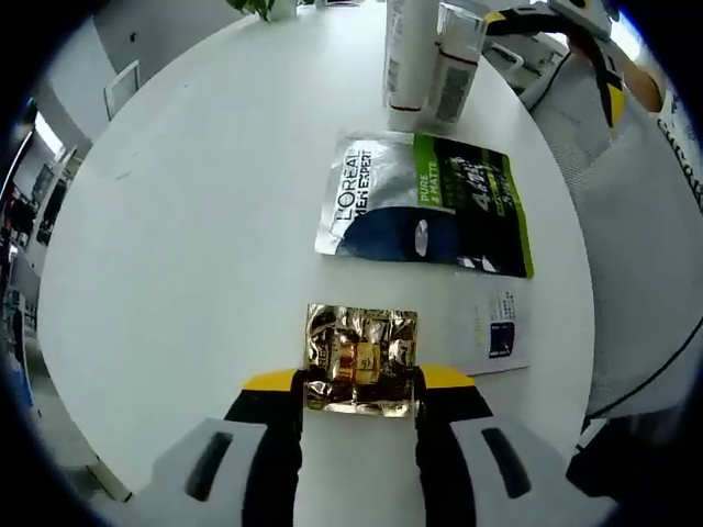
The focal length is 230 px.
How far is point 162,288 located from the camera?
0.136 meters

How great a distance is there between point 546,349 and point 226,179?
11.34 inches

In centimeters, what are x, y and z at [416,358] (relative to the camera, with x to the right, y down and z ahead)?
(3.4, 5.5, 12.3)

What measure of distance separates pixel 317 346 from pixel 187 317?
9.9cm

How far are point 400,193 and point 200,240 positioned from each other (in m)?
0.153

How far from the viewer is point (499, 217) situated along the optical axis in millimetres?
150

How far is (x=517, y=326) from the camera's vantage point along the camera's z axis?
0.126 m

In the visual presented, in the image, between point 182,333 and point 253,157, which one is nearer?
point 182,333

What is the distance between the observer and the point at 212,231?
0.494ft

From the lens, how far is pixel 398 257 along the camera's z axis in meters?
0.140

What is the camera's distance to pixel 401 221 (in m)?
0.147

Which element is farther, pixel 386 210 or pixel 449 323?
pixel 386 210

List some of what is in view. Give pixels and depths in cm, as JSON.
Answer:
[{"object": "white bench", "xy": [187, 242], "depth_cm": 14.8}, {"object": "gold sachet", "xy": [361, 358], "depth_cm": 12.0}]

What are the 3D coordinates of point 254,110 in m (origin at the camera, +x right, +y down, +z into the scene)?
(-0.115, -0.171, 0.200)

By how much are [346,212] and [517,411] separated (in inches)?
7.31

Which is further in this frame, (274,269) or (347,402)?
(274,269)

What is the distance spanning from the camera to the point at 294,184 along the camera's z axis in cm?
16.1

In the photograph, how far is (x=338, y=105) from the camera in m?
0.195
